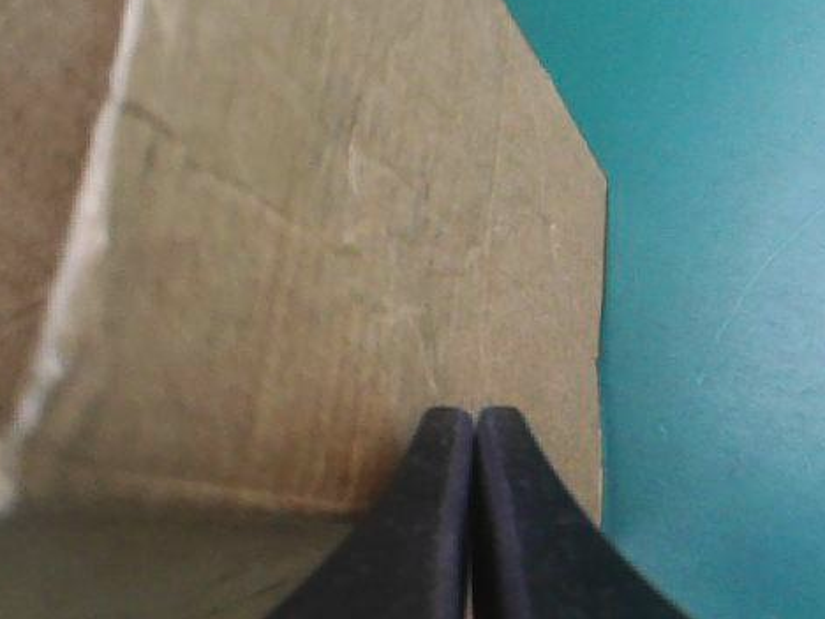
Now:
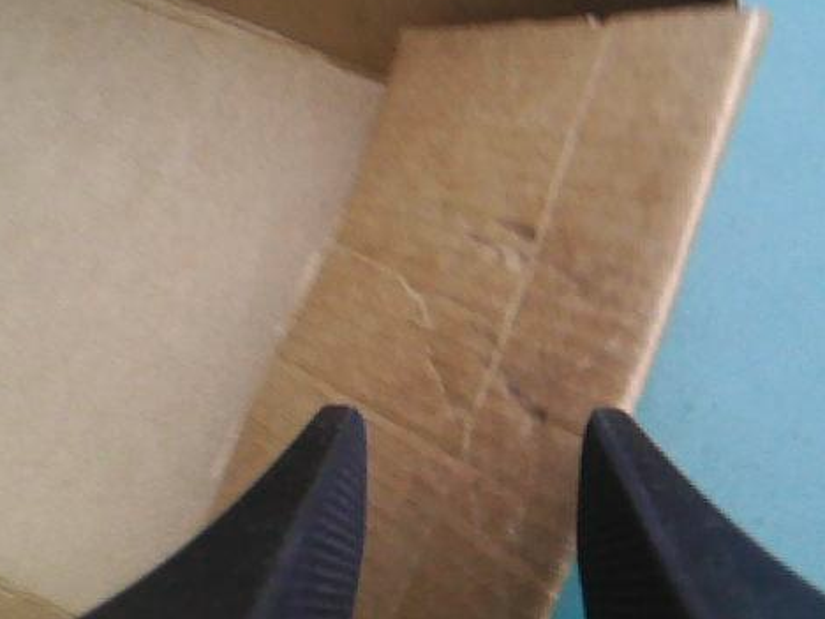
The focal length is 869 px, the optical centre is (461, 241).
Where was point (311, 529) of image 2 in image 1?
on the gripper
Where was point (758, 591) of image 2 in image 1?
on the gripper
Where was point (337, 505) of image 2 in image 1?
on the gripper
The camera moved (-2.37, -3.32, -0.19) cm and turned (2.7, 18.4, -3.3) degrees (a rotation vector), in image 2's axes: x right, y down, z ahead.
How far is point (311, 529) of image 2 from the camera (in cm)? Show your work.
Same point in image 1: it moves with the camera, so can't triangulate
Depth by eye ≈ 8.7 cm
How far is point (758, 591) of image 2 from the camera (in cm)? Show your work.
Same point in image 1: it moves with the camera, so can't triangulate
Depth by eye ≈ 7.7 cm
